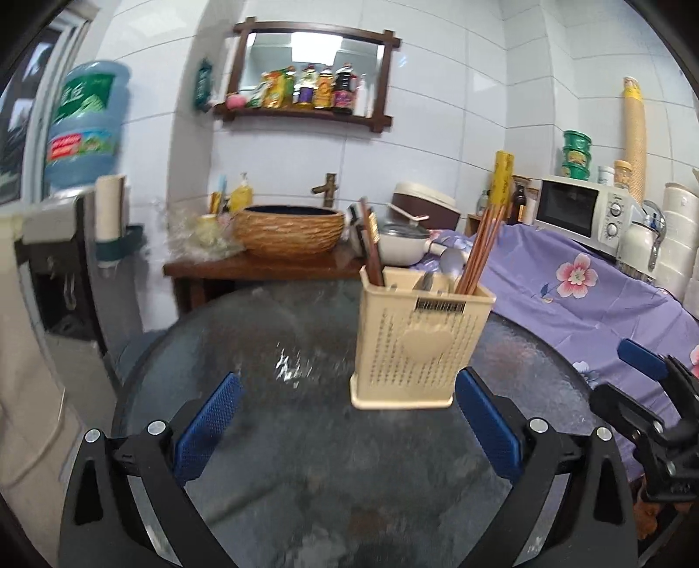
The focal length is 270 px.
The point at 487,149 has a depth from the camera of 45.5 inches.
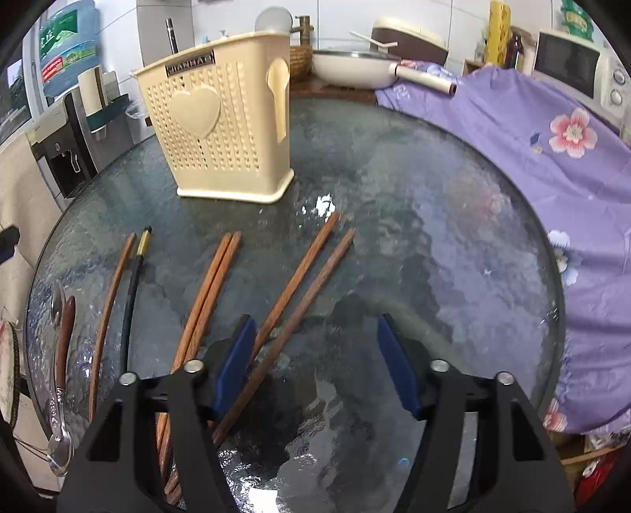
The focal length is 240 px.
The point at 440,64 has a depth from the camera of 24.0 inches.
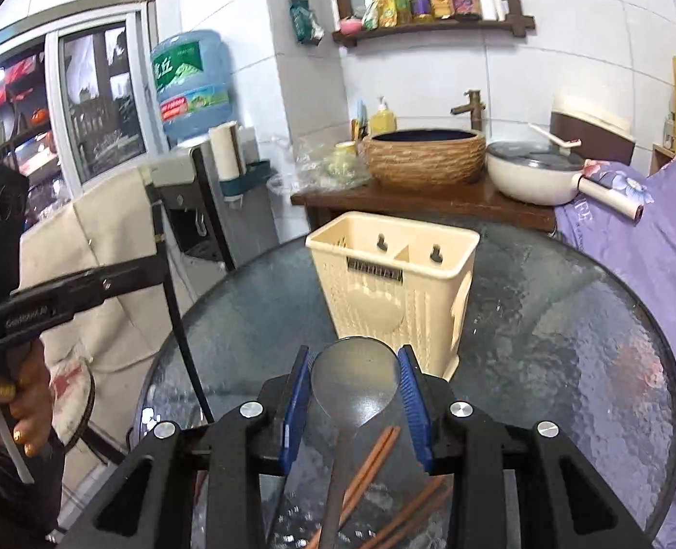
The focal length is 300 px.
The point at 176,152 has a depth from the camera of 31.8 inches.
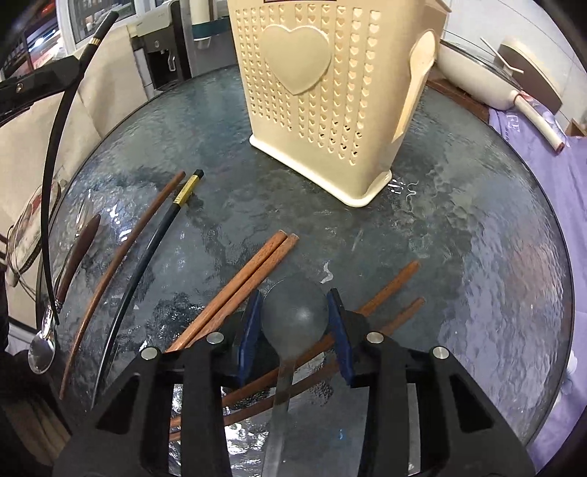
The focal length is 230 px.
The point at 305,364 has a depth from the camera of 4.4 inches.
